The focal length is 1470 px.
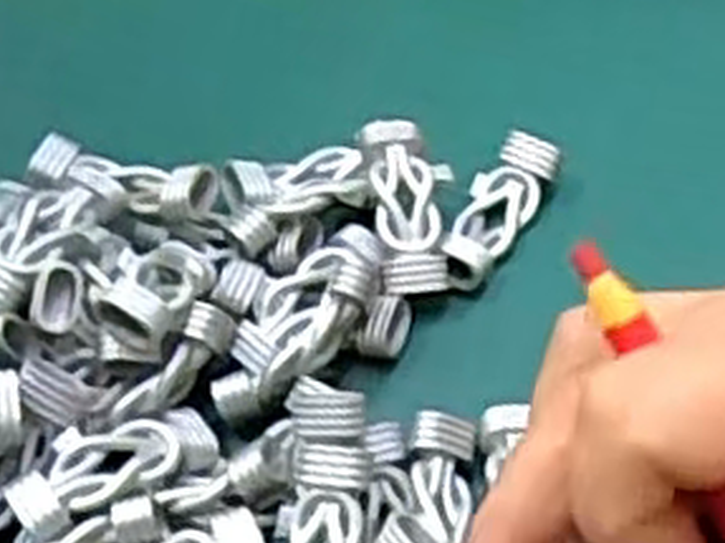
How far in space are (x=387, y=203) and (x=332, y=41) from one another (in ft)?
0.23

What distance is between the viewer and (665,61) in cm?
38.8

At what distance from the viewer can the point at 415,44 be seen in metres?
0.40

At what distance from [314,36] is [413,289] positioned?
96 mm

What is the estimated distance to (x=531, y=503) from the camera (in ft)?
0.87

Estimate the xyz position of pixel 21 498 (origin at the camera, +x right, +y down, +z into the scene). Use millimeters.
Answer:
(-68, 45, 296)

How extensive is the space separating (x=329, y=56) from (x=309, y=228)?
6.7cm

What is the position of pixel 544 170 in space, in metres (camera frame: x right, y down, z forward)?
(0.044, -0.025, 0.357)

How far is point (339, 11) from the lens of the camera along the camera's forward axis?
407 mm

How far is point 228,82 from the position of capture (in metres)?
0.40

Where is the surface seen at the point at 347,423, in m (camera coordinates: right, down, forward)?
(-0.003, 0.031, 0.305)

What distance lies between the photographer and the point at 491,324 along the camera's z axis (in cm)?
34.3

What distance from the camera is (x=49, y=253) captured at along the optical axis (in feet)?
1.08

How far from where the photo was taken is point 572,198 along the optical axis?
1.195ft

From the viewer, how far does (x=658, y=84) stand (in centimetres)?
38.3
